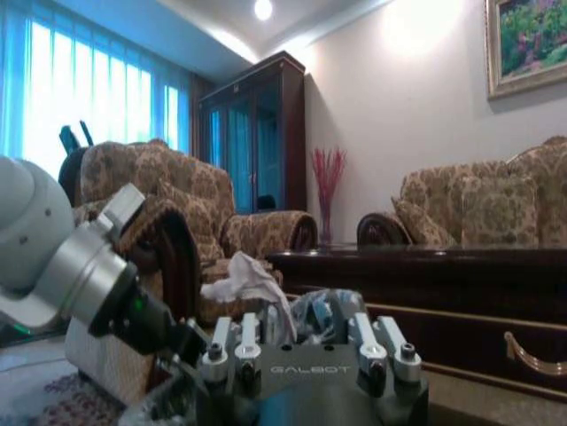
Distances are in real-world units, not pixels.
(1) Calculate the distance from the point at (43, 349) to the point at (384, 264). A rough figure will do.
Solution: 230 centimeters.
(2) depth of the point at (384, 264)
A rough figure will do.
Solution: 71 centimeters.
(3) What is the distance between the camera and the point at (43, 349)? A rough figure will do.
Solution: 192 centimeters.
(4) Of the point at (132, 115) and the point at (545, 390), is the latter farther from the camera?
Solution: No.
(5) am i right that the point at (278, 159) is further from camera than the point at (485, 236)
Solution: Yes.
